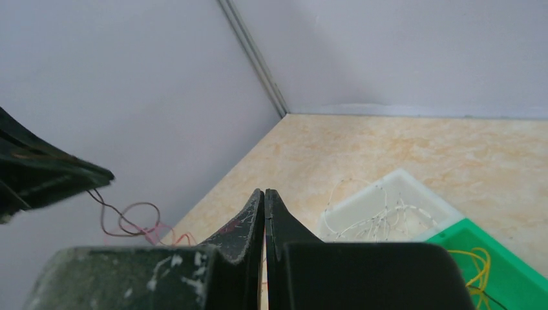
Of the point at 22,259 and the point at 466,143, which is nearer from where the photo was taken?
the point at 466,143

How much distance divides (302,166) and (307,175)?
37mm

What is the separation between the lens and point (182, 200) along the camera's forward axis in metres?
0.782

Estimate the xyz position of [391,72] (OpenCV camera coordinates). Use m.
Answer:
(0.262, -0.189, 0.623)

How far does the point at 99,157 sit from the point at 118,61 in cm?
22.8

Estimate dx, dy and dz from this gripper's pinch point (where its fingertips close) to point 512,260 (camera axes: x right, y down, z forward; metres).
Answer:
(0.231, 0.079, 0.115)

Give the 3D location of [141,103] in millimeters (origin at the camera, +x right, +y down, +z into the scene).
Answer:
(-328, -133, 686)

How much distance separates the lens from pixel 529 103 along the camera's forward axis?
48.3 cm

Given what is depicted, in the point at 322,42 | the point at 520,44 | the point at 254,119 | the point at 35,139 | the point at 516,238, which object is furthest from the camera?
the point at 254,119

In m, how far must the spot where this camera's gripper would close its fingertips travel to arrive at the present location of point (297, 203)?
0.440

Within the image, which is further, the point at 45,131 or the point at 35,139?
the point at 45,131

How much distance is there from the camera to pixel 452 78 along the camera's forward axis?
0.543m

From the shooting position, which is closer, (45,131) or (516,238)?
(516,238)

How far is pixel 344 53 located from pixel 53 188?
61.8 centimetres

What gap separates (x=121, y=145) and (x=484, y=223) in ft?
2.387

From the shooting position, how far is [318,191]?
57.6 cm

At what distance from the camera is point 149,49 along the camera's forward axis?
2.245 ft

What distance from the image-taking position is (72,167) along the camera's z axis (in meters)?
0.283

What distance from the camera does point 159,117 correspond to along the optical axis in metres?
0.719

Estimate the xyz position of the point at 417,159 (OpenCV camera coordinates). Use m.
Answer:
(0.268, 0.004, 0.519)

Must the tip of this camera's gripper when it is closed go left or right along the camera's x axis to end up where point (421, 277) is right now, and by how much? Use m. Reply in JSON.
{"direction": "right", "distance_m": 0.021}

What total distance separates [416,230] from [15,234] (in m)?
0.757

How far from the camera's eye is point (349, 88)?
2.408ft

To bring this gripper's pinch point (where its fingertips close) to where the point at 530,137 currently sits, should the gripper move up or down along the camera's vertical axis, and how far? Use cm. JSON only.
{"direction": "up", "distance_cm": 5.1}

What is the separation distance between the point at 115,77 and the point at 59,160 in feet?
1.443

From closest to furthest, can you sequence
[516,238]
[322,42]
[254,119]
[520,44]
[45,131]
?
[516,238] < [520,44] < [45,131] < [322,42] < [254,119]

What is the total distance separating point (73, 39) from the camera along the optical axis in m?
0.587
